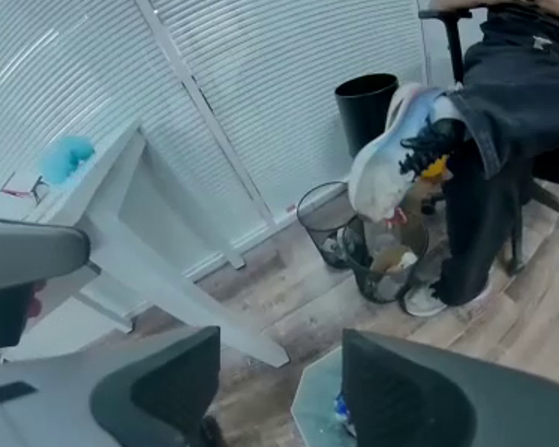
Operator: Give an estimate of the distance between the container near (319, 411) and pixel (203, 194). I need it in cm.
Robot: 83.8 cm
Operator: The container near (319, 411) and pixel (203, 194): which of them is farther from the lens?
Robot: pixel (203, 194)
Operator: what depth is pixel (84, 293) at
I need it in cm.
Robot: 90.6 cm
Operator: pixel (206, 299) vs pixel (249, 219), which is further away
Robot: pixel (249, 219)
Operator: Please tell me the depth of pixel (278, 333) as seen from the camera. I need it in cm.
Robot: 78.0 cm
Operator: Checking: how far is pixel (161, 141) from my camera right now in cm?
Robot: 73.0 cm
